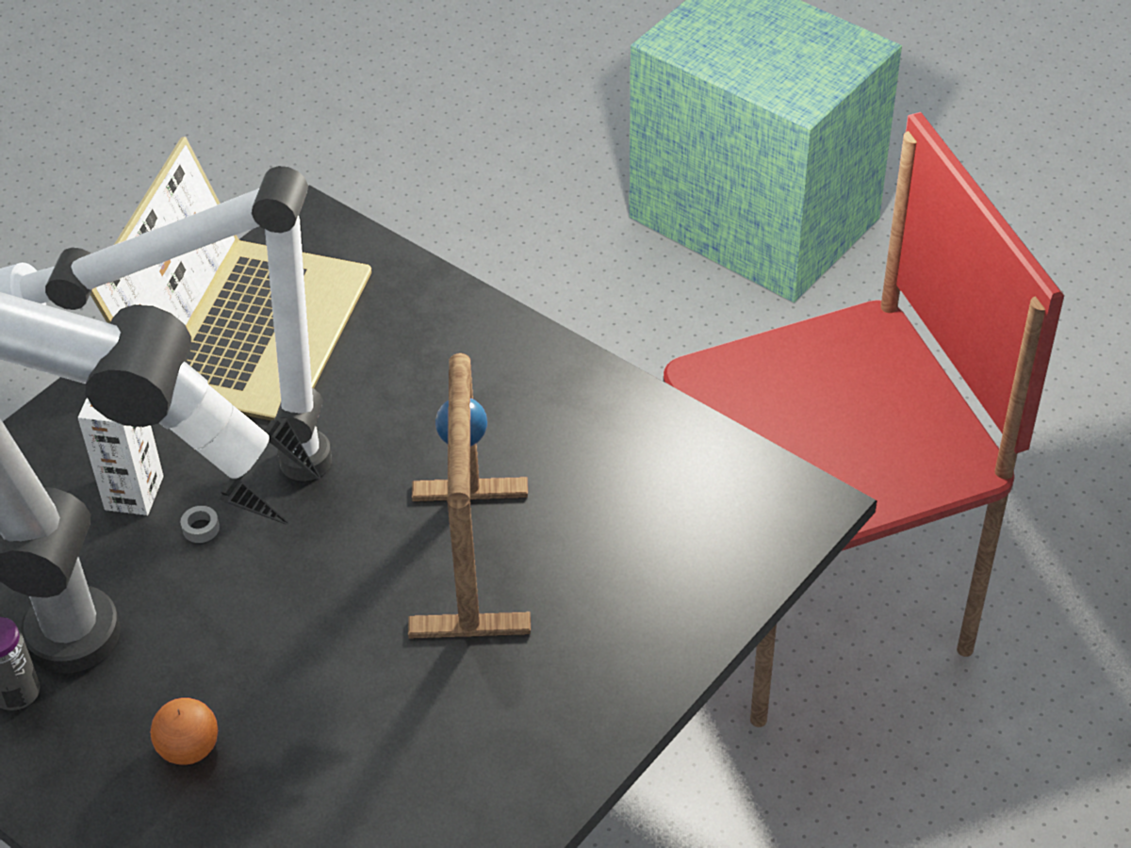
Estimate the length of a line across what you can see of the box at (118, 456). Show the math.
Real size ≈ 9.0 cm
Endpoints: (91, 464), (154, 446)
Size in pixels = √((154 − 91)² + (464 − 446)²) = 66 px
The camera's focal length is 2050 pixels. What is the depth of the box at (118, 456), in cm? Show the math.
Depth = focal length × real size ÷ size in pixels = 2050 × 9.0 ÷ 66 = 279.5 cm
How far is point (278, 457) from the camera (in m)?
2.869
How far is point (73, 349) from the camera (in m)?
2.252
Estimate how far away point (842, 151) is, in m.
3.830
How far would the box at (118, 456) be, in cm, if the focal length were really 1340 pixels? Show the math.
Depth = focal length × real size ÷ size in pixels = 1340 × 9.0 ÷ 66 = 182.7 cm
